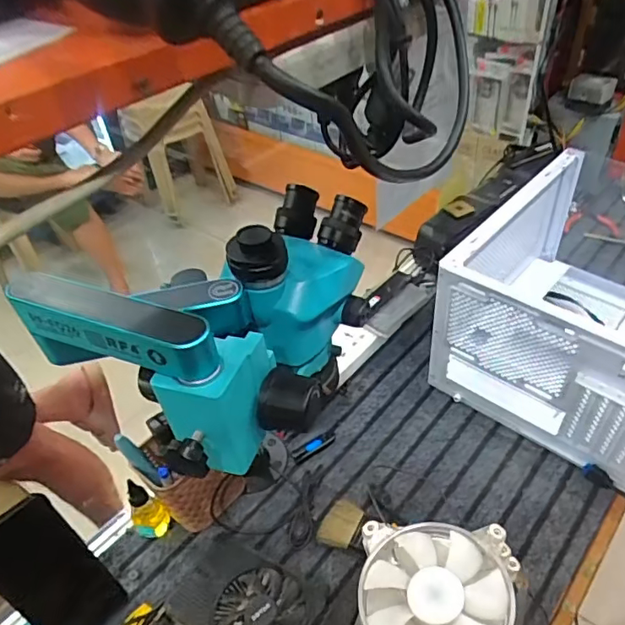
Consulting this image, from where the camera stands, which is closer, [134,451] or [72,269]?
[134,451]

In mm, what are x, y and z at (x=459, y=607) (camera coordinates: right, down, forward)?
(112, 225, 371)

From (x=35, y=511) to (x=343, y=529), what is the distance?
1.013 feet

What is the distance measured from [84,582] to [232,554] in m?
0.15

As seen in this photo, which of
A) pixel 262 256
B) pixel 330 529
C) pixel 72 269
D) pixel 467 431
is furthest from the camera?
pixel 72 269

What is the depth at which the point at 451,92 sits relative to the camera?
0.83 meters

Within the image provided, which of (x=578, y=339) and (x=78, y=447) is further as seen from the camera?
(x=78, y=447)

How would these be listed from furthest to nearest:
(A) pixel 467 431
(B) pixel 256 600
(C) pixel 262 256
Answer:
(A) pixel 467 431 > (B) pixel 256 600 > (C) pixel 262 256

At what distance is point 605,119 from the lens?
1.02m

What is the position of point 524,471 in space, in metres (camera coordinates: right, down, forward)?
(0.268, 0.201, 0.629)

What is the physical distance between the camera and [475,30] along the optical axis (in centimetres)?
163.0

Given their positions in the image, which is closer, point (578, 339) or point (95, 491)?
point (578, 339)

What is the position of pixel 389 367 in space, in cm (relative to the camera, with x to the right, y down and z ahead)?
(11.9, 8.6, 79.1)

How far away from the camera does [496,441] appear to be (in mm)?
669

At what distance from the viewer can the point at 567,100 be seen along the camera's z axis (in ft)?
3.34

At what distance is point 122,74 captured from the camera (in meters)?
0.24

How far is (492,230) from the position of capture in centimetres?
67.6

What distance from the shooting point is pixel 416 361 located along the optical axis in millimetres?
788

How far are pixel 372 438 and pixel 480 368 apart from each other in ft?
0.56

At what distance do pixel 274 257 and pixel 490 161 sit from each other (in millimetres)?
1591

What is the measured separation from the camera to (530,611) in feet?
1.64

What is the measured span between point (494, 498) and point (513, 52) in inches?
60.57

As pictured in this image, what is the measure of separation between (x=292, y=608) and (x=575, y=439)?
0.38 m
